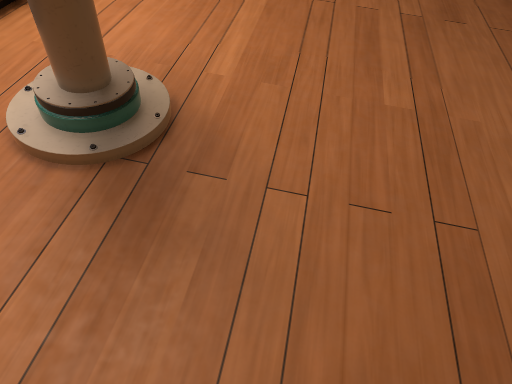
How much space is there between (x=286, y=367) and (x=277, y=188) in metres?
0.530

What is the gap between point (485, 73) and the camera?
69.58 inches

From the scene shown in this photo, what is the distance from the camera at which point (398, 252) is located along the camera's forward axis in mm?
1029

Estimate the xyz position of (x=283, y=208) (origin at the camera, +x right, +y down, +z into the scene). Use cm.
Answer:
(8.3, 5.0, 110.3)

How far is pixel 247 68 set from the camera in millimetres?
1624

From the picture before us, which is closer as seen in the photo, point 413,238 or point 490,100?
point 413,238

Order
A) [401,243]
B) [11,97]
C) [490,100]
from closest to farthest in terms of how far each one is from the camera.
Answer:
1. [401,243]
2. [11,97]
3. [490,100]

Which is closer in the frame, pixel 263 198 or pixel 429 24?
pixel 263 198

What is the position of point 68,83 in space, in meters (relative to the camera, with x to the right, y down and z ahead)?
(-0.586, -0.339, 1.148)

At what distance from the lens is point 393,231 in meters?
1.077

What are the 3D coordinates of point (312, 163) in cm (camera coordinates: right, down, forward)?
(19.2, -9.7, 124.6)

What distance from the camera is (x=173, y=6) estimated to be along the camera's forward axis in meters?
1.994

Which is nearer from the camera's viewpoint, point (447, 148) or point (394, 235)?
point (394, 235)

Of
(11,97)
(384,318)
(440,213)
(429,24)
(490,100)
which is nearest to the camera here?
(384,318)

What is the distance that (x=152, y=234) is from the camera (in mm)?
1004

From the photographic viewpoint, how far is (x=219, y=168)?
119.4 cm

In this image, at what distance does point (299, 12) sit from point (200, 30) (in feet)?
2.009

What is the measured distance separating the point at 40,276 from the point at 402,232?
977 mm

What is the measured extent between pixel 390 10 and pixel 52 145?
2.018 meters

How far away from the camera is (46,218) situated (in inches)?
39.83

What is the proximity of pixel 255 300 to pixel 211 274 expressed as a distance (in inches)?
5.15

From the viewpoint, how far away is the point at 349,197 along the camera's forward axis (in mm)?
1154

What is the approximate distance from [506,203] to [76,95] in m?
1.424
